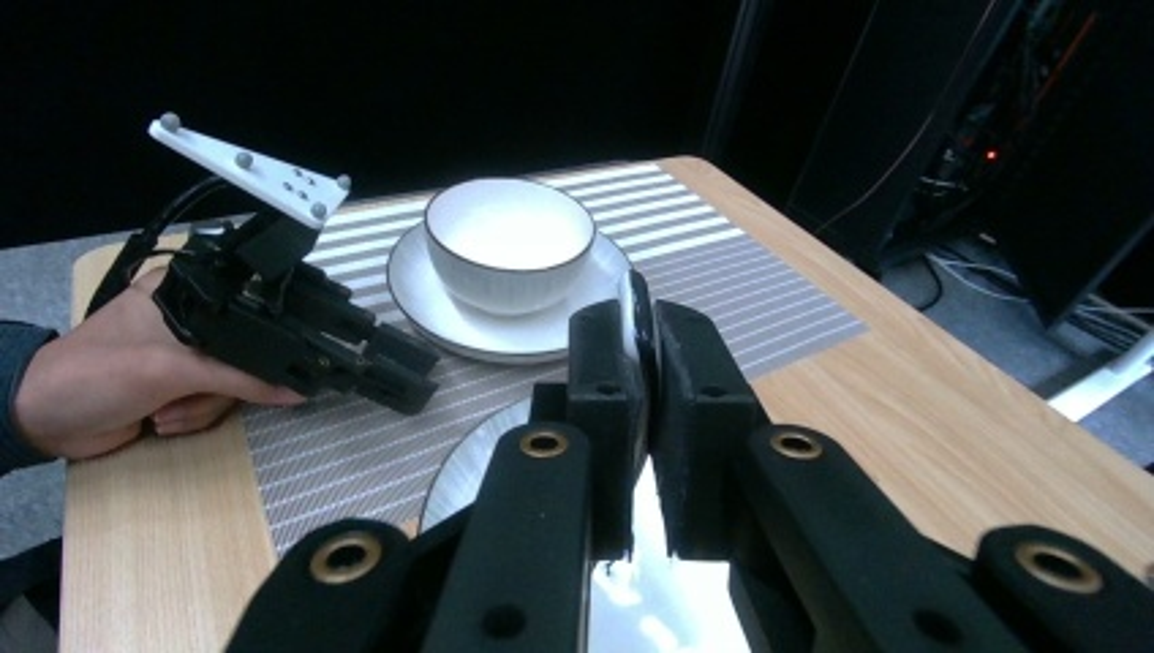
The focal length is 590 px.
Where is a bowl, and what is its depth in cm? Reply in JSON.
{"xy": [510, 229], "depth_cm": 44.7}
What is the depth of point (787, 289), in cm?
51.3
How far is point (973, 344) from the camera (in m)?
1.559
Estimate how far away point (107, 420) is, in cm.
27.6
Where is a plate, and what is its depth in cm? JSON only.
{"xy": [518, 338], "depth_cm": 40.7}
